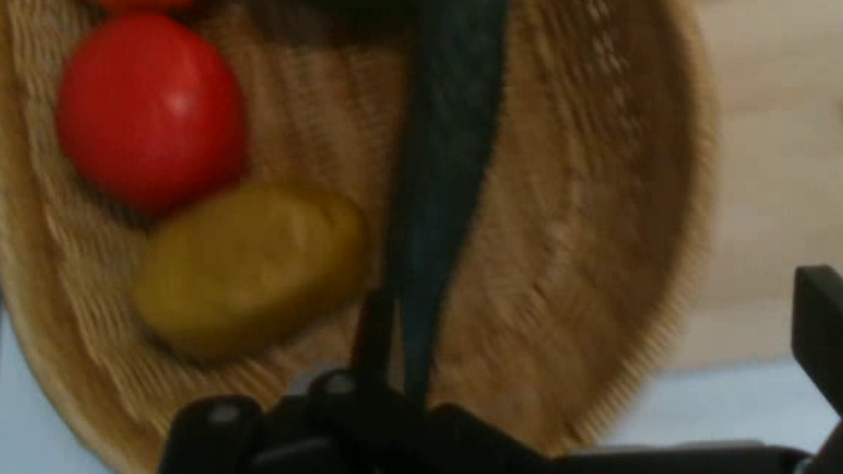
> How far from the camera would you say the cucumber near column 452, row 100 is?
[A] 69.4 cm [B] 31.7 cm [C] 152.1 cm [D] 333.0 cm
[B]
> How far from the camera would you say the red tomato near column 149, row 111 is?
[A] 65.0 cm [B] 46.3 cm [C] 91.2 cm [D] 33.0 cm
[D]
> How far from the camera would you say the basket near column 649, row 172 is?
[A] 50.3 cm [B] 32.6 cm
[B]
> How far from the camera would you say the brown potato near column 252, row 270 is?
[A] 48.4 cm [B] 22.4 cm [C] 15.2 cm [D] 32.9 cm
[D]
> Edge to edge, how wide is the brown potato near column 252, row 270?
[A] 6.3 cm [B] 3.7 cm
[A]
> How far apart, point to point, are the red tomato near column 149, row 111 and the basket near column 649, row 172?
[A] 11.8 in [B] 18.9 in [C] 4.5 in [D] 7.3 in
[D]
